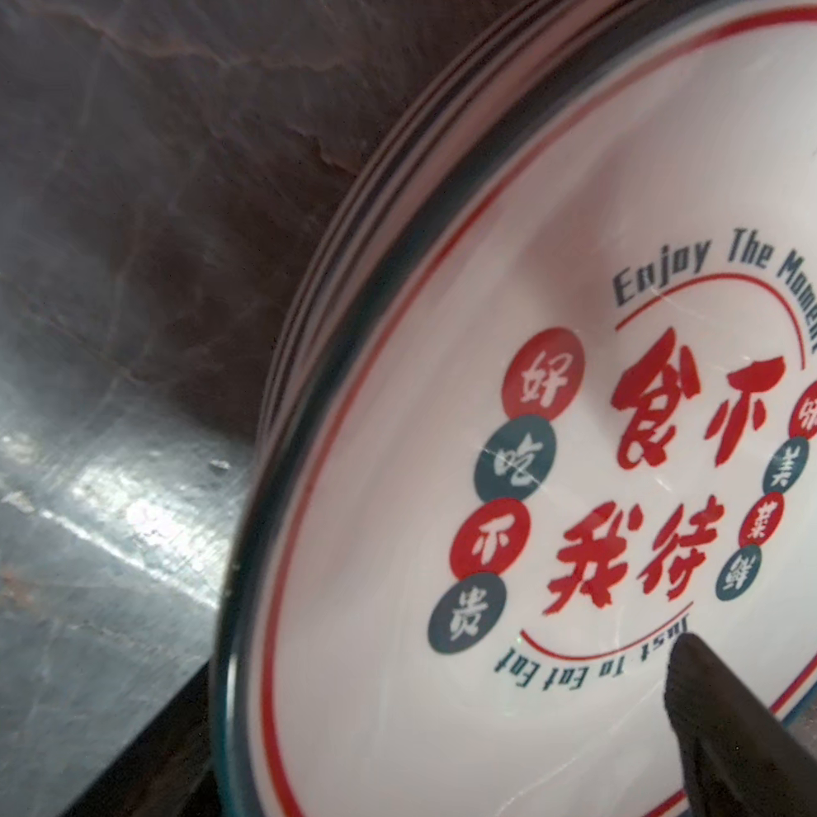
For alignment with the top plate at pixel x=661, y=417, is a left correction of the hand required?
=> no
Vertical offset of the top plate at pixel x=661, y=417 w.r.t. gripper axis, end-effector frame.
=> Move 1.7 cm up.
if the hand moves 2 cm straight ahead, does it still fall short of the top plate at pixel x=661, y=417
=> yes
